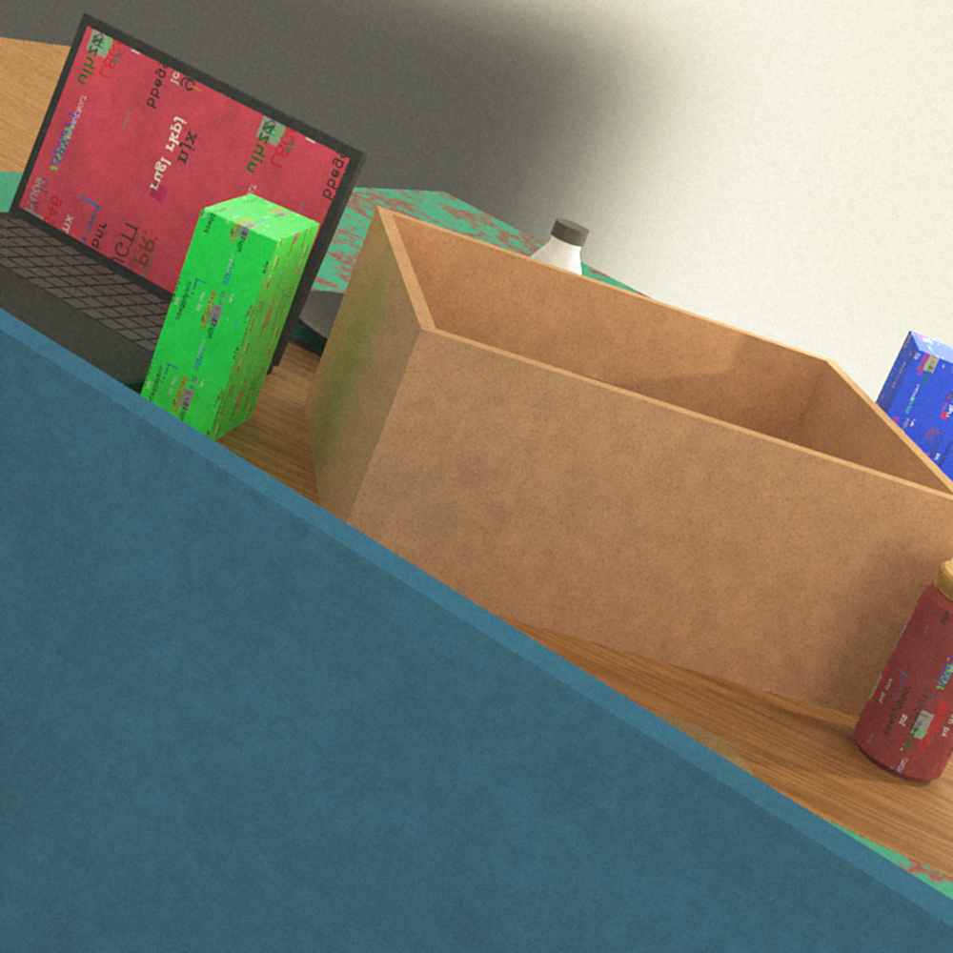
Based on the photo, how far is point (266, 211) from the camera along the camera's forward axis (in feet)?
4.215

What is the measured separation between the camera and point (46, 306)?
1.384m

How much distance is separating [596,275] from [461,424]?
1.197m

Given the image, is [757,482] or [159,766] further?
[757,482]

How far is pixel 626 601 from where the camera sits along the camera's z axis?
3.946 feet

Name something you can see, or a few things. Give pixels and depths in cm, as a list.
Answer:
- box (228,313): 124.1 cm

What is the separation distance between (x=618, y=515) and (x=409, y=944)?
0.474 m

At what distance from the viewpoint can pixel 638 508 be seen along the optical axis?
1177mm

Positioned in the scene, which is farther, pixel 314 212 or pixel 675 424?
pixel 314 212

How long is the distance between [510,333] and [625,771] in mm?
768

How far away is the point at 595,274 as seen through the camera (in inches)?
90.75

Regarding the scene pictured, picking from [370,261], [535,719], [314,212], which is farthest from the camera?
[314,212]

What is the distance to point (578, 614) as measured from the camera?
3.942ft

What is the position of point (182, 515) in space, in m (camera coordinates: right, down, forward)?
(-0.127, 0.017, 0.785)

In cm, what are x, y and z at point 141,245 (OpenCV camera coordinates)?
(-28.0, -19.3, 151.5)

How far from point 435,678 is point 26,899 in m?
0.264

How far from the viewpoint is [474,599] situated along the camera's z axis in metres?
1.186

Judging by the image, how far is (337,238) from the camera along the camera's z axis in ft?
6.484
